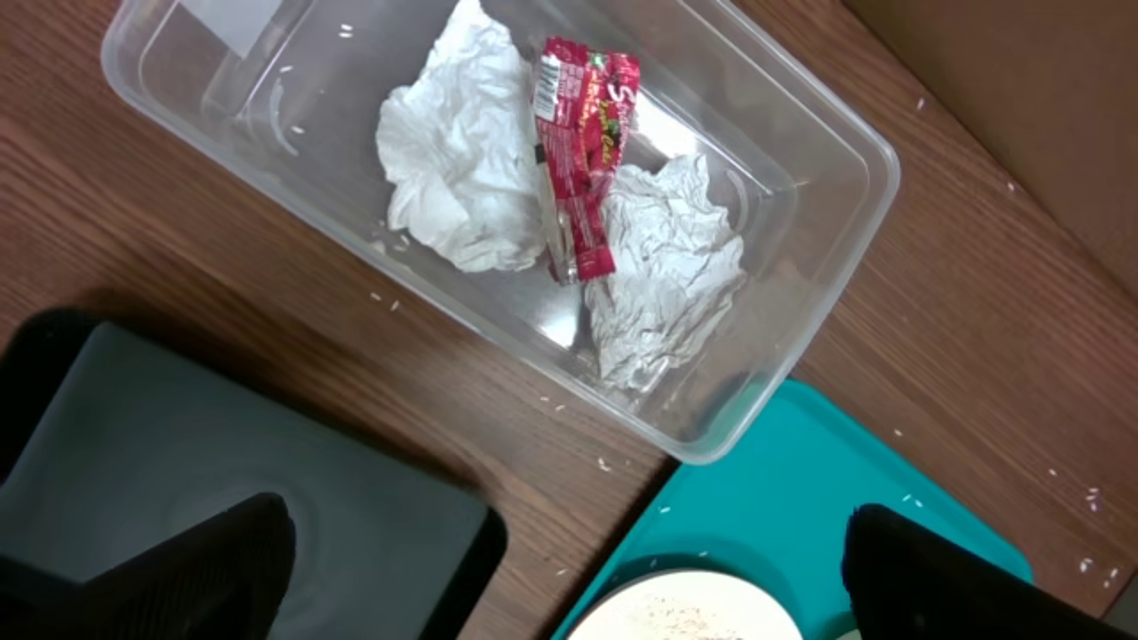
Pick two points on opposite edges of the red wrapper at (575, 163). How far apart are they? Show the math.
Physical span ~ 13.4 cm
Edge pixels: (560, 281), (591, 50)
Span in the image = sqrt((591 - 560)**2 + (281 - 50)**2) = 233 px
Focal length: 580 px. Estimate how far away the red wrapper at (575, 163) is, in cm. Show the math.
Depth = focal length * physical span / span in the image = 580 * 13.4 / 233 = 33.4 cm
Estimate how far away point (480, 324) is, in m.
0.264
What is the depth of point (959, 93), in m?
0.387
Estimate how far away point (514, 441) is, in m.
0.368
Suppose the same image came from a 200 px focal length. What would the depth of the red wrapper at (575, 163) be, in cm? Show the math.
Depth = focal length * physical span / span in the image = 200 * 13.4 / 233 = 11.5 cm
